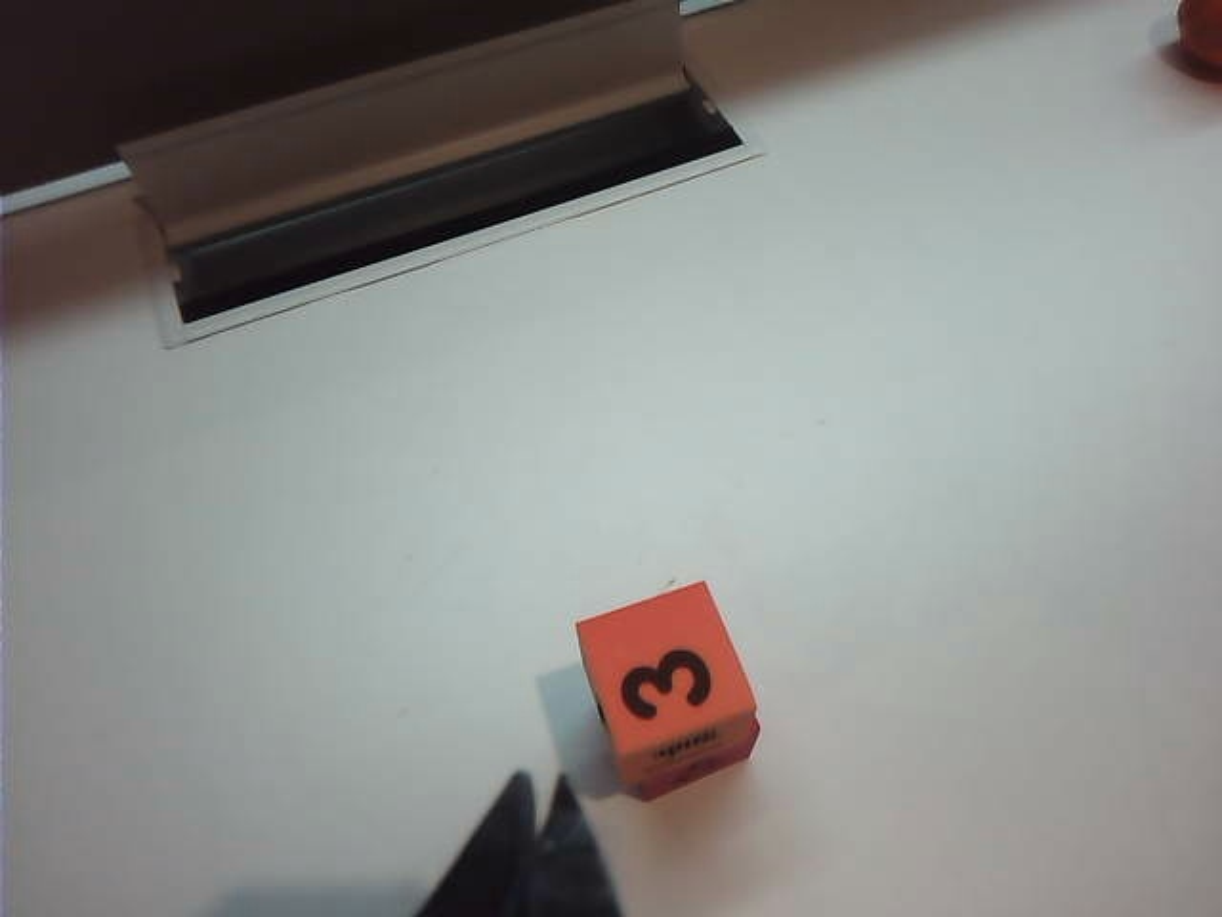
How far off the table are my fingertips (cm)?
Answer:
29.7 centimeters
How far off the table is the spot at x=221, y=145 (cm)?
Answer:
3.9 centimeters
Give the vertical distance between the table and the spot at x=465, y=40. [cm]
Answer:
4.8 centimeters
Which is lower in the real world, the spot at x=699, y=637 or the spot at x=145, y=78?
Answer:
the spot at x=145, y=78
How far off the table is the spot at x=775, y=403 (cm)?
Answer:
0.0 centimeters
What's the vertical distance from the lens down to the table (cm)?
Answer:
39.8 centimeters
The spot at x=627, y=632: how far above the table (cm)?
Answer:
10.0 centimeters
